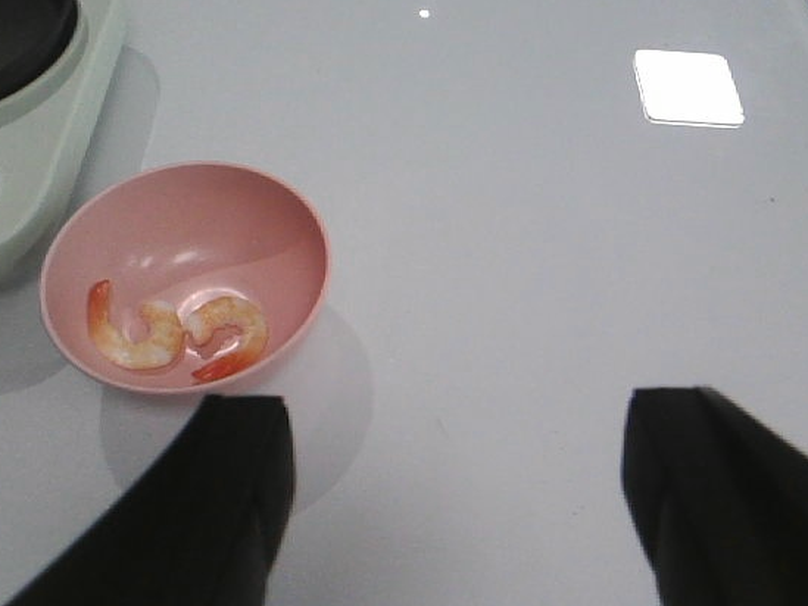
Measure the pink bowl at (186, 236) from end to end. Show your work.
Real span ~ 13.1 cm
Edge pixels: (41, 278), (327, 278)
Span in pixels = 327 - 41 = 286 px
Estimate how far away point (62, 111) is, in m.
0.40
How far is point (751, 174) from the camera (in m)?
0.51
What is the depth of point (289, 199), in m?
0.39
